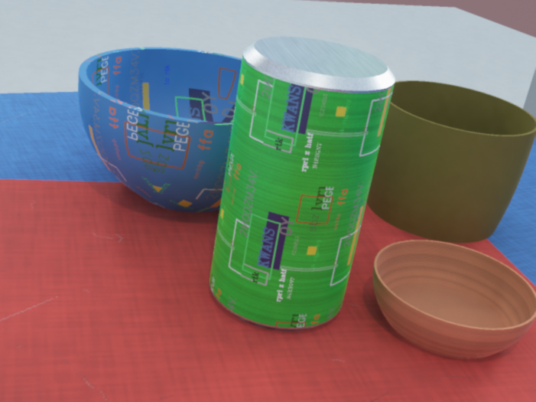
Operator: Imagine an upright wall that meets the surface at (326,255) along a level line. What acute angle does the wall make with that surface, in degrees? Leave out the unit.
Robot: 0
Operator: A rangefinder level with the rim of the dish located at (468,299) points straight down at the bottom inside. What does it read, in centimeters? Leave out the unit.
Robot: 2
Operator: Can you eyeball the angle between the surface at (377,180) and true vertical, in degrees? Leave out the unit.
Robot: 6
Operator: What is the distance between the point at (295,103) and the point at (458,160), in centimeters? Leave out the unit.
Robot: 16
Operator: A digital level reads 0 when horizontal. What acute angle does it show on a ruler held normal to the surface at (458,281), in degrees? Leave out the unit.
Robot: 33
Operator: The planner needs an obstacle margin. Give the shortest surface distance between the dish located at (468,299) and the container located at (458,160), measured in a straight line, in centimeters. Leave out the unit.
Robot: 5
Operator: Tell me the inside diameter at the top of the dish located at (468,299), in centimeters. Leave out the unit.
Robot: 8
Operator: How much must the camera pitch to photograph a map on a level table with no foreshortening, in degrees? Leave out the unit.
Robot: 65
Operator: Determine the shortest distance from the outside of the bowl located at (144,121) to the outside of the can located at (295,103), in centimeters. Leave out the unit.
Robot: 2
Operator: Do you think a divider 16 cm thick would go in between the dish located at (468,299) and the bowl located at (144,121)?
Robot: no
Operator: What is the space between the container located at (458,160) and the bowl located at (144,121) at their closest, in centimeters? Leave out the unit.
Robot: 4
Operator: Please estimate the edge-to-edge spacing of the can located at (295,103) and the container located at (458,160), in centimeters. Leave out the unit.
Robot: 8
